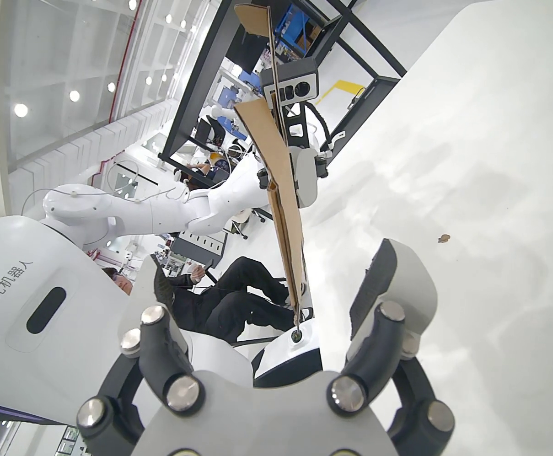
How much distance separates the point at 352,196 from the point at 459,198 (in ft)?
0.682

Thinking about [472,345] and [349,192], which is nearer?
[472,345]

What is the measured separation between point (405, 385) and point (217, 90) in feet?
16.977

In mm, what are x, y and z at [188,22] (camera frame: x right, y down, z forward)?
(-1913, -4421, 4610)

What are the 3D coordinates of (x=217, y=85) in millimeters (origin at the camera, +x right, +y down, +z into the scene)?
(-1171, -2730, 4271)

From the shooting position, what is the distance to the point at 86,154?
374.7 centimetres

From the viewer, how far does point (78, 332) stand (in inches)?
12.01

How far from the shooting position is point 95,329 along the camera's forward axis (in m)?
0.328

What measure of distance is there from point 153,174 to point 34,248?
16.914ft

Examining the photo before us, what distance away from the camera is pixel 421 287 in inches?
3.01

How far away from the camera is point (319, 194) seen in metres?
0.595

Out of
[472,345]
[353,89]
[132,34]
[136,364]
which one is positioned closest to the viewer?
[136,364]

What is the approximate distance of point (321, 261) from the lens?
1.519 ft

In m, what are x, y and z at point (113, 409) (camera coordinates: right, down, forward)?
(-0.048, 0.053, 0.059)

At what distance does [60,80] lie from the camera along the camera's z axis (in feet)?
10.501

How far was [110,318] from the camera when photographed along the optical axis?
0.358m

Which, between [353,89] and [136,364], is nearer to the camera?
[136,364]

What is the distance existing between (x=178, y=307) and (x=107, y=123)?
526.1 cm

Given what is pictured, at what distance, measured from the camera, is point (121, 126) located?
4.242 metres

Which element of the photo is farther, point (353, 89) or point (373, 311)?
point (353, 89)

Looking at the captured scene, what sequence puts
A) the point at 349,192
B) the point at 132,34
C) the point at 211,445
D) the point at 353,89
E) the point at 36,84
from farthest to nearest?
the point at 132,34
the point at 36,84
the point at 353,89
the point at 349,192
the point at 211,445

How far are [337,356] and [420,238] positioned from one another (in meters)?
0.208

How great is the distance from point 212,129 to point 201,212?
2212 mm
